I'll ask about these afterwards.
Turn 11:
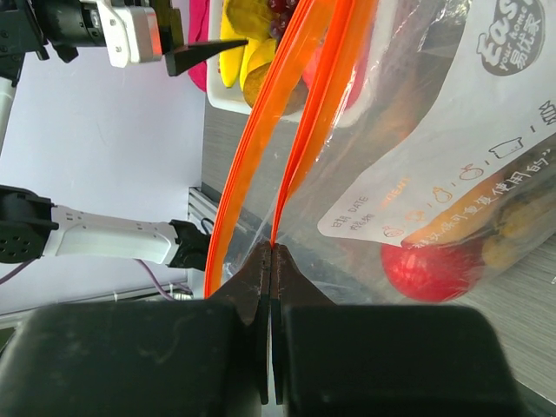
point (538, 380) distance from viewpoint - 27.3 centimeters
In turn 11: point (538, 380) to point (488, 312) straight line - 5.9 centimeters
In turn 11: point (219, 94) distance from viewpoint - 52.7 centimeters
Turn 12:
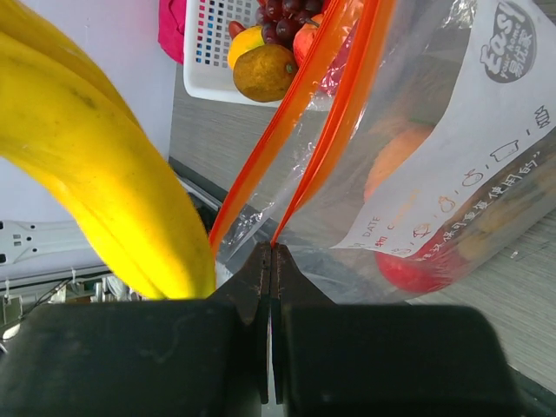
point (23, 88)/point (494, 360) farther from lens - Point (23, 88)
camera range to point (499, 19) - 12.0 centimeters
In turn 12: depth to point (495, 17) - 11.9 centimeters
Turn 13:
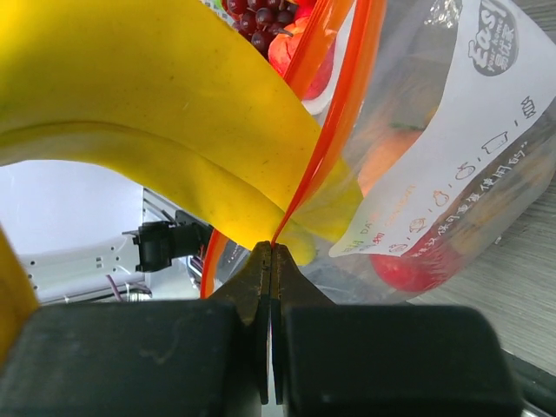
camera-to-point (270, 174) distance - 15.2 centimeters
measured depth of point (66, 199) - 80.2 centimeters
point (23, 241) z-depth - 77.1 centimeters
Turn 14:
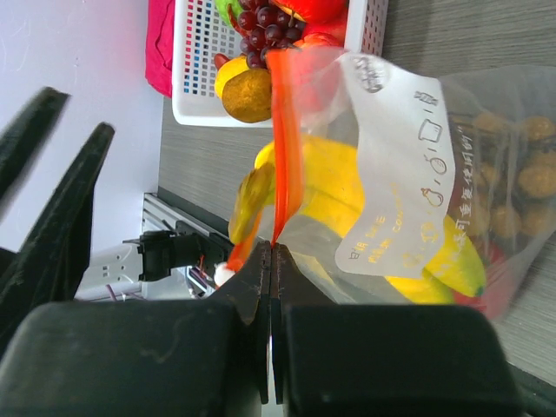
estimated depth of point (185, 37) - 52.0 centimeters
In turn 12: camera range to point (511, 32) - 12.2 centimeters
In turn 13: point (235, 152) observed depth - 14.7 centimeters
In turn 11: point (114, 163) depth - 82.5 centimeters
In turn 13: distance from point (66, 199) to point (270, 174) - 82.2 centimeters
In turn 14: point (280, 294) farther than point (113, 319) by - 5.3 centimeters
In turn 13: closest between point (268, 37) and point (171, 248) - Point (268, 37)
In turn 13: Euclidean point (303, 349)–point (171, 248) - 64.1 centimeters
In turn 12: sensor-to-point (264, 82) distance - 30.7 centimeters
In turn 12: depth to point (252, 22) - 52.8 centimeters
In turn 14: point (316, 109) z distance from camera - 16.5 centimeters
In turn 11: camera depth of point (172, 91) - 83.6 centimeters
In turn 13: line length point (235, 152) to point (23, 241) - 85.0 centimeters
